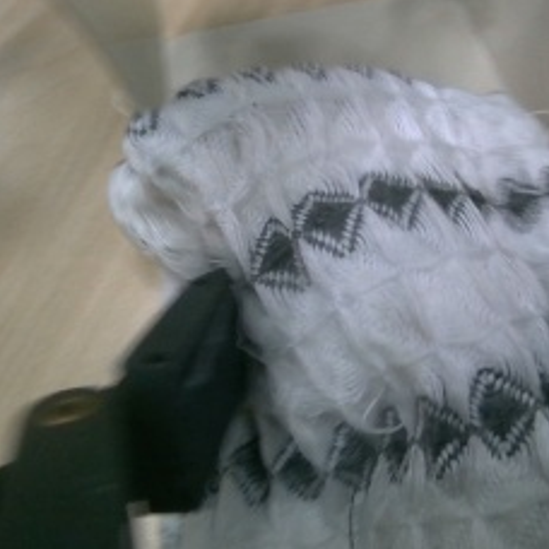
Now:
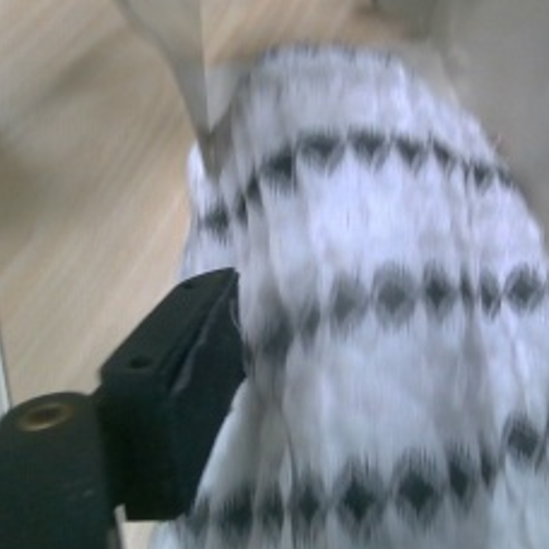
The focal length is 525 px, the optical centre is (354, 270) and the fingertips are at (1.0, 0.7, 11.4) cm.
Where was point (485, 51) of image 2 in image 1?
[527, 2]
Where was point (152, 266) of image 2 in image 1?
[116, 298]
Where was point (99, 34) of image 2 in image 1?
[42, 5]
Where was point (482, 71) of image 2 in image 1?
[525, 26]
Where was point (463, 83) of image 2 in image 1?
[497, 34]
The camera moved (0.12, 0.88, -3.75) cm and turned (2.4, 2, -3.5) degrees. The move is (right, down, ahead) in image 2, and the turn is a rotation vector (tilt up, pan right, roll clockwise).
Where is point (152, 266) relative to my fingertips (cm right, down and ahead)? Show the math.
Match in image 1: (116, 298)
Lens distortion: small
With the camera's turn undone = (116, 298) rotated by (-2.4, -2, 3.5) degrees = (91, 305)
Shift in x = 91 − 152 = -61 px
Pixels from centre = 91 − 354 = -263 px
Depth = (focal length × move right − pixels from centre × move ahead) / shift = (525 × 0.12 − (-263) × (-3.75)) / (-61) = (63 − 986.25) / (-61) = -923.25 / (-61) = 15.1 cm
Right of the camera = (x − centre x) × depth / focal length = (152 − 354) × 15.1 / 525 = -5.8 cm
Down from the camera = (y − centre y) × depth / focal length = (266 − 270) × 15.1 / 525 = -0.1 cm
Offset = (right, down, depth) − fingertips = (-5.8, -0.1, 15.1) − (1.0, 0.7, 11.4) = (-6.8, -0.8, 3.7) cm
Between the fingers? no
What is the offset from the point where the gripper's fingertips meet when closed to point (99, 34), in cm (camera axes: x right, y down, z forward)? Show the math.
Match in image 1: (42, 5)
Lens distortion: small
With the camera's turn undone = (42, 5) rotated by (-2.4, -2, 3.5) degrees = (40, 8)
Shift in x = 40 − 99 = -59 px
Pixels from centre = 40 − 354 = -314 px
Depth = (focal length × move right − pixels from centre × move ahead) / shift = (525 × 0.12 − (-314) × (-3.75)) / (-59) = (63 − 1177.5) / (-59) = -1114.5 / (-59) = 18.9 cm
Right of the camera = (x − centre x) × depth / focal length = (99 − 354) × 18.9 / 525 = -9.2 cm
Down from the camera = (y − centre y) × depth / focal length = (34 − 270) × 18.9 / 525 = -8.5 cm
Offset = (right, down, depth) − fingertips = (-9.2, -8.5, 18.9) − (1.0, 0.7, 11.4) = (-10.2, -9.2, 7.5) cm
Between the fingers? no
